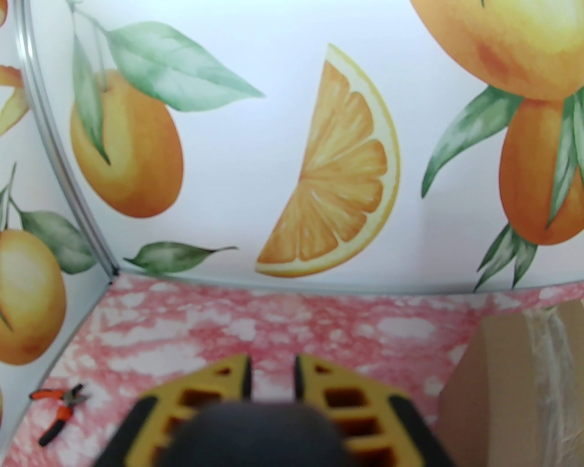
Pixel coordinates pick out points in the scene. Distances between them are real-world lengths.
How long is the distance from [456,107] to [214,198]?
359 mm

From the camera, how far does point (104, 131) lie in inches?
17.39

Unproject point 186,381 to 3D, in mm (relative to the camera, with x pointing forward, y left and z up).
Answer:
(72, 24, -44)

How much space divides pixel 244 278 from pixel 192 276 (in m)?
0.114

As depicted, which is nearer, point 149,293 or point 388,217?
point 388,217

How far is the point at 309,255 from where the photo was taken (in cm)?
46.4

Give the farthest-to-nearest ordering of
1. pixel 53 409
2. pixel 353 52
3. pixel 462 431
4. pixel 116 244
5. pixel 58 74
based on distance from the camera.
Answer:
pixel 116 244 > pixel 58 74 > pixel 53 409 > pixel 353 52 > pixel 462 431

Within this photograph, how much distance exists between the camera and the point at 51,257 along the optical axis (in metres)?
0.501

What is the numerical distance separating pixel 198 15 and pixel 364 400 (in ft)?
1.305

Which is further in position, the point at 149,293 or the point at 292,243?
the point at 149,293

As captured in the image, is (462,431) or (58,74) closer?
(462,431)

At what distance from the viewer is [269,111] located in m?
0.355

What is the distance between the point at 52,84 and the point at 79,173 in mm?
200

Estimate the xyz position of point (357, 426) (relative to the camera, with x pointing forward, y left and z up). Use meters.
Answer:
(0.057, -0.020, -0.049)

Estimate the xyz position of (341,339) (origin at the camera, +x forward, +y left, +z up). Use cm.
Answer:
(39.2, -9.3, -16.6)

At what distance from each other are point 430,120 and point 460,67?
0.254 ft

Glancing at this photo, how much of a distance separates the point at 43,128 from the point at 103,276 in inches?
14.82

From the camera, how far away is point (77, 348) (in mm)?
433

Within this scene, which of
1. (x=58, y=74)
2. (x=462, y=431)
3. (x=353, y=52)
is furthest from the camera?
(x=58, y=74)

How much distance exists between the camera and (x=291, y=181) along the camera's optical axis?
0.401 meters

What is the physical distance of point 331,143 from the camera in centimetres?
35.6

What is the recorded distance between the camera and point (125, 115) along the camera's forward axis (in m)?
0.413

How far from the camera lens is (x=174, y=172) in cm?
45.0
